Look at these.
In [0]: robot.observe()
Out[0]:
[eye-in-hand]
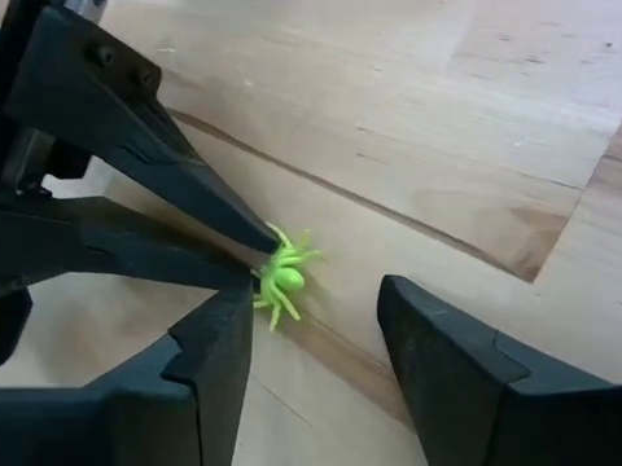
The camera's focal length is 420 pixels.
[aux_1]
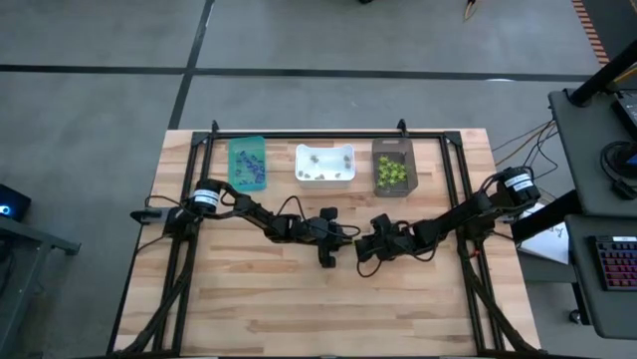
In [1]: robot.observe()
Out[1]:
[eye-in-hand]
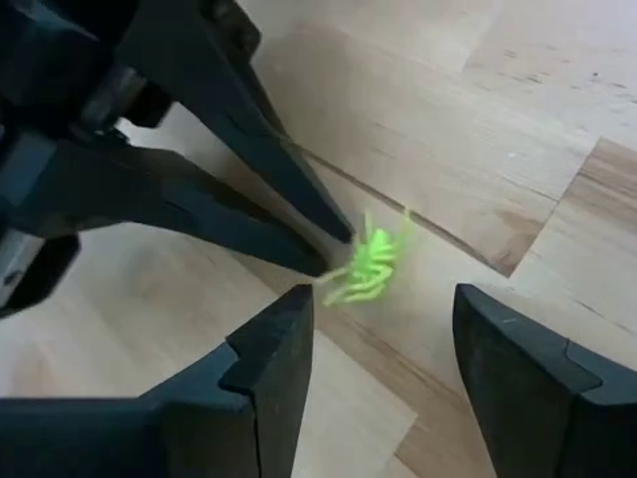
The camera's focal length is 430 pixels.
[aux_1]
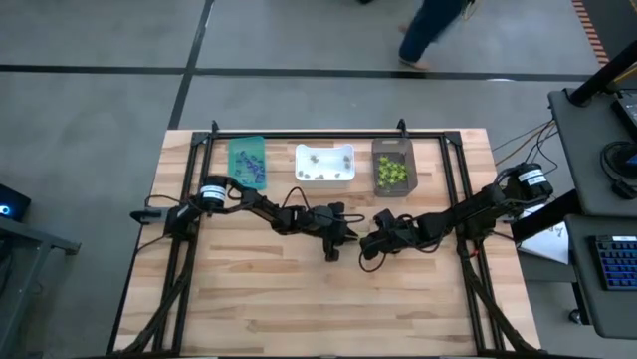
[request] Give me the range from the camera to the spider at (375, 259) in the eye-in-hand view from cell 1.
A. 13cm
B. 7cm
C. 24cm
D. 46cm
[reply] A. 13cm
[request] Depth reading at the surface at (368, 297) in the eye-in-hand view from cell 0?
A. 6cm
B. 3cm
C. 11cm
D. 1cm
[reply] C. 11cm
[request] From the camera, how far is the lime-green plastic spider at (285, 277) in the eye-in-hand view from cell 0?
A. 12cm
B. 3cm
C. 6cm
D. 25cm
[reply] A. 12cm
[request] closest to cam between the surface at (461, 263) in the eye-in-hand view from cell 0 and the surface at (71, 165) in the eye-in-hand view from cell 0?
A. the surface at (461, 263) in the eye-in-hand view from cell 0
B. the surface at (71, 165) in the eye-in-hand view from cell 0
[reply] A. the surface at (461, 263) in the eye-in-hand view from cell 0
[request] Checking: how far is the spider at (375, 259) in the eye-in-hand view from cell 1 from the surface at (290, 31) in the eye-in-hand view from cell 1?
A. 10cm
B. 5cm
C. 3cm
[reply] A. 10cm
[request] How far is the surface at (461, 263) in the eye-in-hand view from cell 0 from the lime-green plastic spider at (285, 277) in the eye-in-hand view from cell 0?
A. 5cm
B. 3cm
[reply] A. 5cm
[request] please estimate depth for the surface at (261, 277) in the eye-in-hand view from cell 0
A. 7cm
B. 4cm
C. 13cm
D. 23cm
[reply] C. 13cm
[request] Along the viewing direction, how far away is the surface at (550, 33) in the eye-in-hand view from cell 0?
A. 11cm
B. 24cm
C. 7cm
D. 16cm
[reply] A. 11cm
